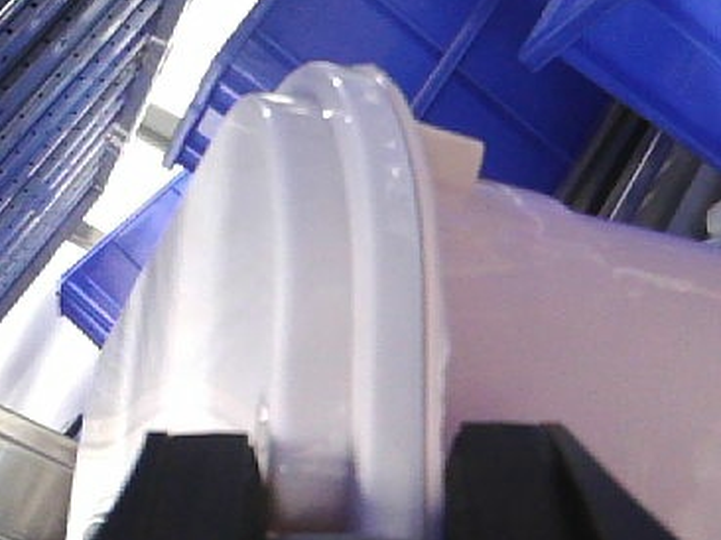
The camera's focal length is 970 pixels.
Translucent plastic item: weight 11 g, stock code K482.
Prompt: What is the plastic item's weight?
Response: 11 g

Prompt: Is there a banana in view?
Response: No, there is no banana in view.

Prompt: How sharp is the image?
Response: The image is rather soft and grainy, and the dark fingers at the bottom are blurry.

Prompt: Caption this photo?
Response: A gripper's dark fingers are around a translucent plastic item, with blue bins and metal shelving behind.

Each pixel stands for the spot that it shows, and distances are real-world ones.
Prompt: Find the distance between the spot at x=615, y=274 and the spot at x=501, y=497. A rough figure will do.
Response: About 6 cm.

